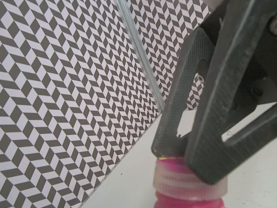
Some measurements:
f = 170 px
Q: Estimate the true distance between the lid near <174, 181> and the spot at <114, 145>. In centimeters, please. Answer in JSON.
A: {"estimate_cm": 59.7}
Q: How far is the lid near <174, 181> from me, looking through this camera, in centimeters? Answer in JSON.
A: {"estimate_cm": 6.9}
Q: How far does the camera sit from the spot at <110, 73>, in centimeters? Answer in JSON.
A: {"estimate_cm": 66.9}
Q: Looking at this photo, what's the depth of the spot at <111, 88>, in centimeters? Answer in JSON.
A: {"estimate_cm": 66.4}
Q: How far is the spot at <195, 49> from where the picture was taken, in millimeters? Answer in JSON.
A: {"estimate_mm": 105}
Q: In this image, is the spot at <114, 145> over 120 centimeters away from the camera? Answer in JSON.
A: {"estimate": false}
